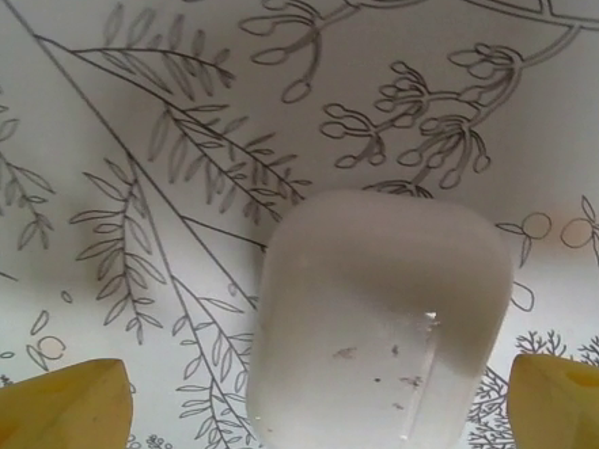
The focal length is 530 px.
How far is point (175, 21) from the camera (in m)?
0.089
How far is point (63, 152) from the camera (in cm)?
9.7
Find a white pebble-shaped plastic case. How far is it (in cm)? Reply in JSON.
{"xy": [387, 288], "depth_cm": 9.2}
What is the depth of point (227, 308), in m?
0.111
